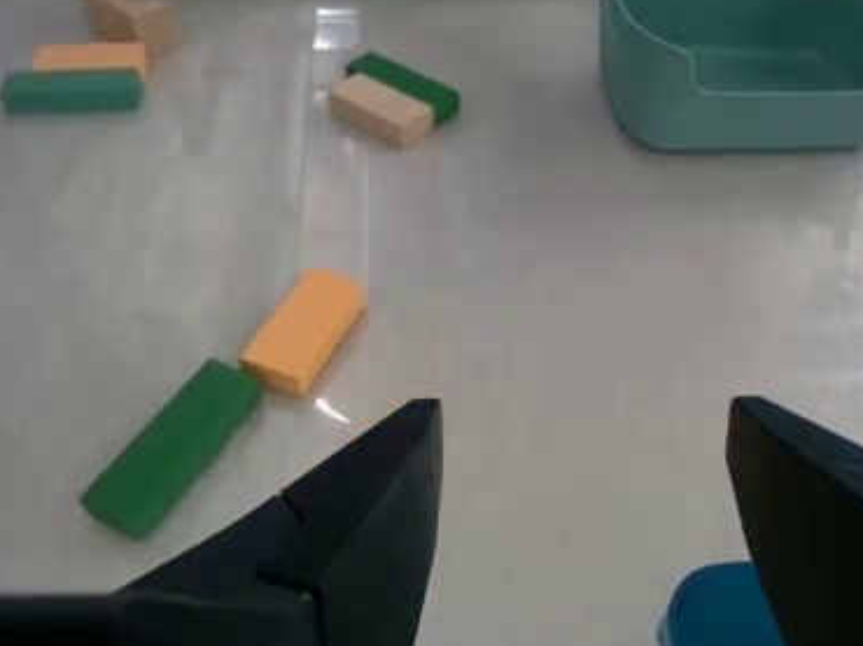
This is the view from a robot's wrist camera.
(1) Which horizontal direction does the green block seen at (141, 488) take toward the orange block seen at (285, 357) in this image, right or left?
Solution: Right.
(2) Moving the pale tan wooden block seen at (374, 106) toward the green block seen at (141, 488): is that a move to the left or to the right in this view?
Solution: Left.
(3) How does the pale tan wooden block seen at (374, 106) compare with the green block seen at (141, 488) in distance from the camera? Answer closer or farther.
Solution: Farther.
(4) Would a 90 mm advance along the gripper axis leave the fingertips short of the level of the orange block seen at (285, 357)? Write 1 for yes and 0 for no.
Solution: 1
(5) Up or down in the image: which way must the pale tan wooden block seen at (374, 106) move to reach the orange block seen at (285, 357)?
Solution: Down.
